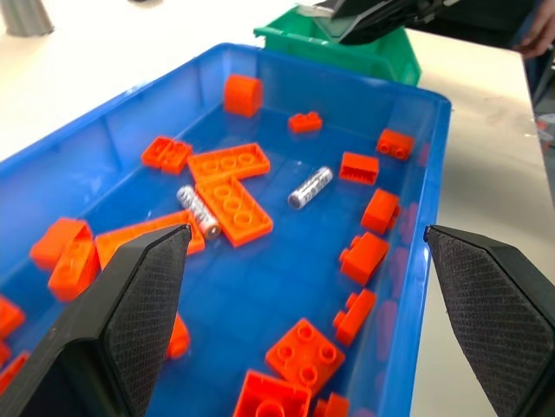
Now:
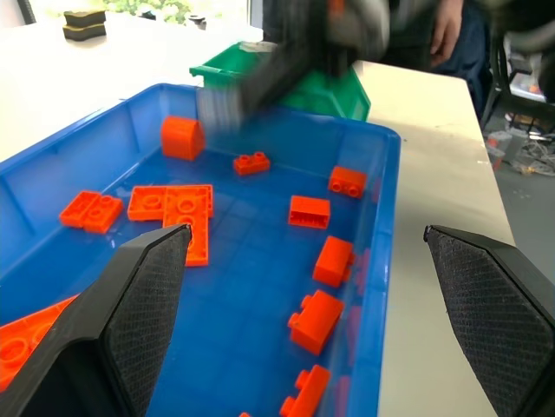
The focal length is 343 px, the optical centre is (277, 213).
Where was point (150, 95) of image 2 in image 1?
[215, 54]
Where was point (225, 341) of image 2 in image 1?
[285, 268]
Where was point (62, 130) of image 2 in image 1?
[146, 81]
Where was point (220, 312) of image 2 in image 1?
[280, 245]
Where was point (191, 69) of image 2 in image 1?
[255, 30]
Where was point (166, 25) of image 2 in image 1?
out of view
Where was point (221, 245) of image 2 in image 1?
[279, 191]
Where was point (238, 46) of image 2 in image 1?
[296, 10]
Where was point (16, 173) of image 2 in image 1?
[112, 115]
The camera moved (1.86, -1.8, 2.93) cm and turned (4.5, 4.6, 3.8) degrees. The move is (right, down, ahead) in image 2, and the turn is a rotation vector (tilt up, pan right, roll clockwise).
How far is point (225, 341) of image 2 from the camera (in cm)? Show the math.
In image 1: (285, 268)
Lens distortion: small
Corrected for the turn = (285, 268) rotated by (-4.5, -4.6, -3.8) degrees = (262, 296)
Parallax in y = 296 - 341 = -45 px
Pixels from centre = 296 - 213 = 83 px
Depth = (focal length * move down - pixels from centre * move ahead) / parallax = (343 * (-1.8) - 83 * 2.93) / (-45) = (-617.4 - 243.19) / (-45) = -860.59 / (-45) = 19.1 cm
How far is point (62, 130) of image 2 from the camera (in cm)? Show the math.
In image 1: (146, 81)
Lens distortion: small
Corrected for the turn = (146, 81) rotated by (-4.5, -4.6, -3.8) degrees = (110, 117)
Parallax in x = 110 - 62 = 48 px
Pixels from centre = 110 - 277 = -167 px
Depth = (focal length * move right - pixels from centre * move ahead) / parallax = (343 * 1.86 - (-167) * 2.93) / 48 = (637.98 - (-489.31)) / 48 = 1127.29 / 48 = 23.5 cm
